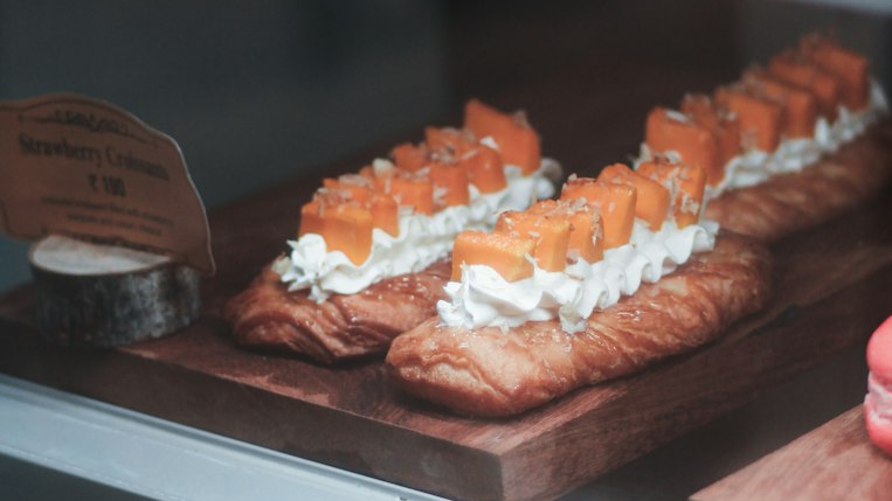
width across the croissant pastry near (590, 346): 6.0 cm
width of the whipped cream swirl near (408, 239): 3.6 cm
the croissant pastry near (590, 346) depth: 86.2 cm
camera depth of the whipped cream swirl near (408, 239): 93.0 cm
